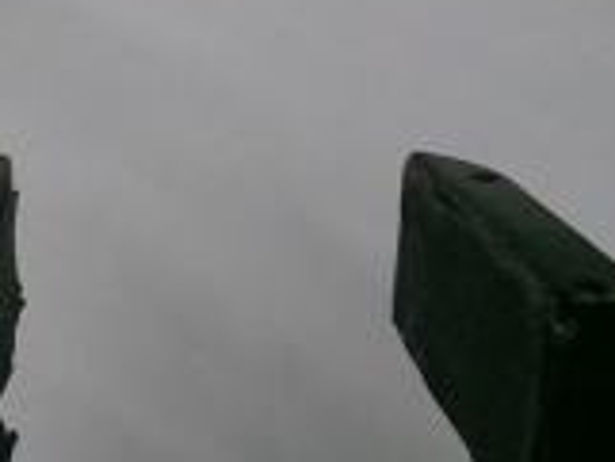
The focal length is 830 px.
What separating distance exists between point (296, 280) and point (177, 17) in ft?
0.248

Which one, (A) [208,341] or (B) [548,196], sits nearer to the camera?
(A) [208,341]

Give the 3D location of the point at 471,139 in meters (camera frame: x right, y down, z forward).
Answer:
(0.037, -0.022, 0.202)

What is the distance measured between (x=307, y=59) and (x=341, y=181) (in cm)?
3.4

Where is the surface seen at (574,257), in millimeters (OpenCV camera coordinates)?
(23, 2, 80)

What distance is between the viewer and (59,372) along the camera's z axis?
6.46 inches

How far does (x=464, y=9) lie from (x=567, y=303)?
0.520ft

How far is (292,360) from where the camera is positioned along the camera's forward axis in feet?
0.568

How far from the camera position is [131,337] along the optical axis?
0.170 m

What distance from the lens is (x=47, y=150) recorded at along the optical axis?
0.606ft

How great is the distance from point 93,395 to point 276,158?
67mm

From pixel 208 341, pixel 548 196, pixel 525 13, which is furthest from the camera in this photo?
pixel 525 13

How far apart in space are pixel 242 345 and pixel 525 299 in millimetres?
101

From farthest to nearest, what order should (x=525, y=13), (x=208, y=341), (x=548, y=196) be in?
1. (x=525, y=13)
2. (x=548, y=196)
3. (x=208, y=341)

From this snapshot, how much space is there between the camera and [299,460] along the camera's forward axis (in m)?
0.165

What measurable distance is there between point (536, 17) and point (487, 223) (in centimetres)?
15.0

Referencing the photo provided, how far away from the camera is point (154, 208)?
0.183 meters

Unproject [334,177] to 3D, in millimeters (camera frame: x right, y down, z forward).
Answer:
(5, -12, 193)

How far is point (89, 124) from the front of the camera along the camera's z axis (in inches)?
7.46

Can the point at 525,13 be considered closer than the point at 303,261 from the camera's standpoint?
No

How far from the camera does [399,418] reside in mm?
172

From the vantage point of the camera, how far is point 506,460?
82mm
